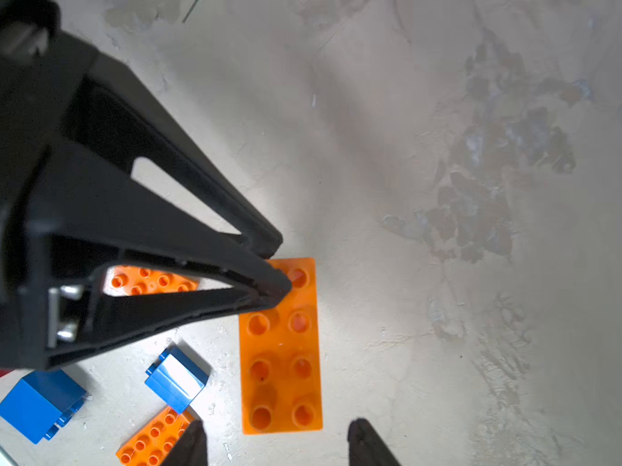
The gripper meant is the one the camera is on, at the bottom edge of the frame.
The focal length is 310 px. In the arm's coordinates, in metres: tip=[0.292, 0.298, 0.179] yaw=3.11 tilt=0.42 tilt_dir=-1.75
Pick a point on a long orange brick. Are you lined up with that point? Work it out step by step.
Long orange brick: pixel (281, 347)
Where the gripper would land: (275, 391)
Error right in the picture: about 0.002 m
Error up in the picture: about 0.017 m
Picture right, in the arm's axes = (cos(yaw), sin(yaw)) = (cos(3.11), sin(3.11)) = (-1.000, 0.032)
Picture up, in the arm's axes = (-sin(yaw), cos(yaw)) = (-0.032, -1.000)
Move = error right * picture right + error up * picture up = 0.002 * (-1.000, 0.032) + 0.017 * (-0.032, -1.000) = (-0.003, -0.017) m
Goal = tip + move = (0.292, 0.298) + (-0.003, -0.017) = (0.289, 0.281) m
Length of the move = sqrt((-0.003)^2 + (-0.017)^2) = 0.017 m
Lined up (within 0.02 m)? 0.017 < 0.02, so yes
